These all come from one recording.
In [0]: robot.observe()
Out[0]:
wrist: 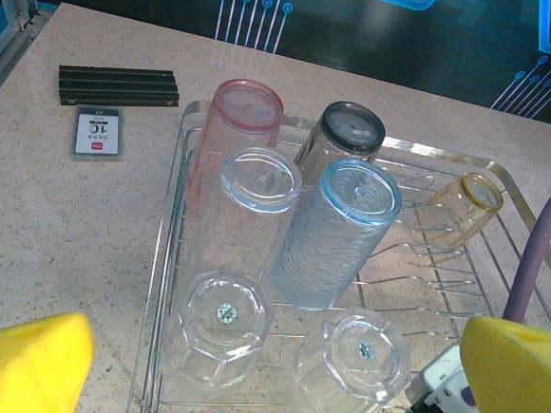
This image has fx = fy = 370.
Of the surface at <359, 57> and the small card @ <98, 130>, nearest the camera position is the small card @ <98, 130>.
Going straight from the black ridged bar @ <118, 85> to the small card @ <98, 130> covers 8.5 cm.
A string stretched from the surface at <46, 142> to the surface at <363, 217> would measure 37.6 cm.
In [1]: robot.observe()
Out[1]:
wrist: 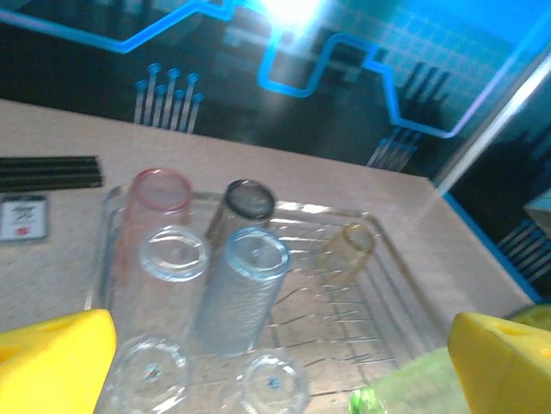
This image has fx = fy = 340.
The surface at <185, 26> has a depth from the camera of 60.0 cm.
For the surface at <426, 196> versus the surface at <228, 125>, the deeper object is the surface at <426, 196>.
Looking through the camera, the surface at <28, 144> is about 54.7 cm away.
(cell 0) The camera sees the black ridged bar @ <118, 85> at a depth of 49.2 cm.
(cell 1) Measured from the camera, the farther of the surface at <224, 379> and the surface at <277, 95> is the surface at <277, 95>.
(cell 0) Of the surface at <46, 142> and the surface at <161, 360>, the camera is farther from the surface at <46, 142>.
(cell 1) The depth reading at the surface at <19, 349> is 7.0 cm.
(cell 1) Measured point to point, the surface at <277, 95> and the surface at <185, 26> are 23.0 cm apart.
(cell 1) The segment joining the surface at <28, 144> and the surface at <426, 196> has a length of 92.8 cm.
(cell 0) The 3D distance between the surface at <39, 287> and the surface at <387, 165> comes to 48.7 cm.
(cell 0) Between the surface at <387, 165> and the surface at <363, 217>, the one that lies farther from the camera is the surface at <387, 165>.
